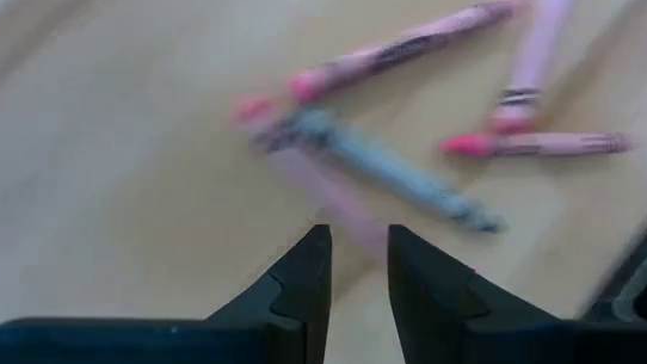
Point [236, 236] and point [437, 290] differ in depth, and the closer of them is point [437, 290].
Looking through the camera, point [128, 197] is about 10.6 centimetres away.
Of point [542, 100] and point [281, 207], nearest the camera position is point [281, 207].
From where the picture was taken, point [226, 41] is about 10.8 centimetres away.
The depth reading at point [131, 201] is 10.7 centimetres.
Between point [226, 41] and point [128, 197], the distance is 5.1 centimetres.
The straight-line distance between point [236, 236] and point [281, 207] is 1.6 centimetres.
